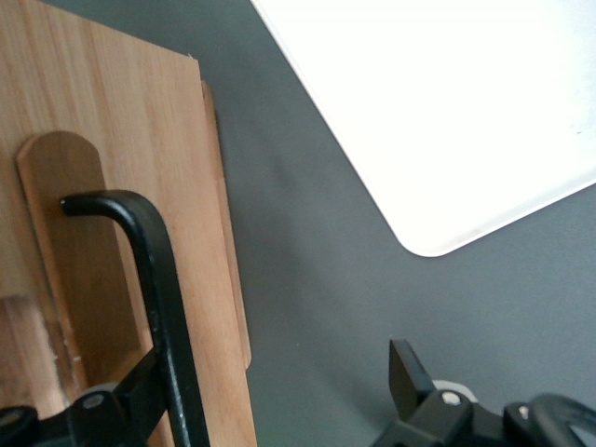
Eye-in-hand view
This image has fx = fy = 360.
* **real distance the spot at pixel [566, 346] to the spot at pixel [49, 338] (centimetres):** 43.2
* **the spot at pixel [576, 78]/the spot at pixel [566, 346] closer to camera:** spot at pixel [576, 78]
* **nearest to cam (the spot at pixel [330, 215]|the spot at pixel [49, 338]):** spot at pixel [49, 338]
* **camera-to-spot at pixel [193, 209] distance (centimetres):** 21.8
* **depth at the spot at pixel [217, 113] (centimetres):** 39.9
* **the spot at pixel [193, 209] / the spot at pixel [217, 113] distance (centimetres):** 21.6
* **the spot at pixel [447, 366] depth (centimetres):** 39.7
